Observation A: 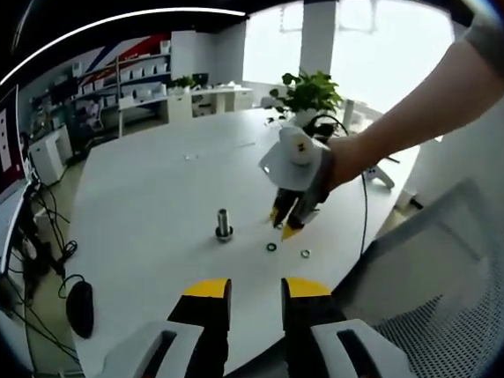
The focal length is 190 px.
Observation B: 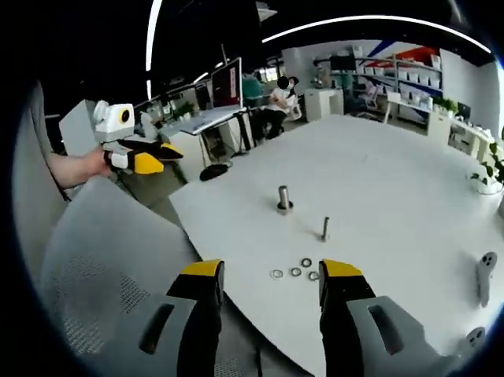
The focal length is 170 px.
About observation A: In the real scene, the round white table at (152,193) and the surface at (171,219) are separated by 13 cm, point to point.
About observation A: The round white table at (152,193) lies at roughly 45 cm from the camera.
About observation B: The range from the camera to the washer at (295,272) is 25 cm.
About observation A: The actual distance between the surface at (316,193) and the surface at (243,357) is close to 25 cm.
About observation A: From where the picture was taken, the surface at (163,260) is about 29 cm away.
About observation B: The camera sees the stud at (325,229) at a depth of 27 cm.
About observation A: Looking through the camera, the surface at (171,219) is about 38 cm away.
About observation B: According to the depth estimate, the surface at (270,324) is 18 cm from the camera.
